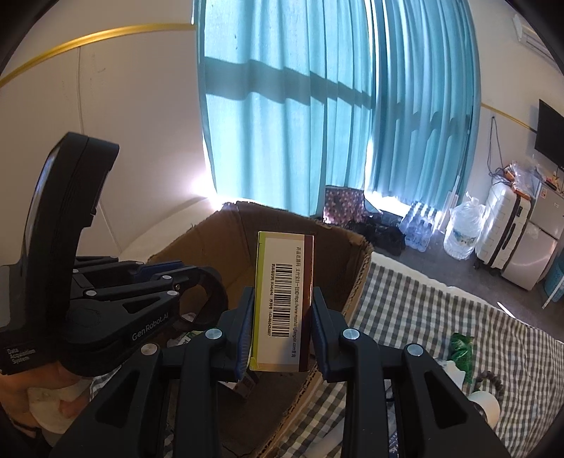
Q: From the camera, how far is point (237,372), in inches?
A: About 2.4 inches.
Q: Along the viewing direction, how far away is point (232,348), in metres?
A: About 0.069 metres.
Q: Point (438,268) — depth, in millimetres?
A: About 1175 millimetres.
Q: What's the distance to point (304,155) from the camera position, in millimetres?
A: About 1025 millimetres.
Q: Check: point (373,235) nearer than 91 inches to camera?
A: Yes.
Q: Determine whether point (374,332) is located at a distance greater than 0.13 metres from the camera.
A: Yes.
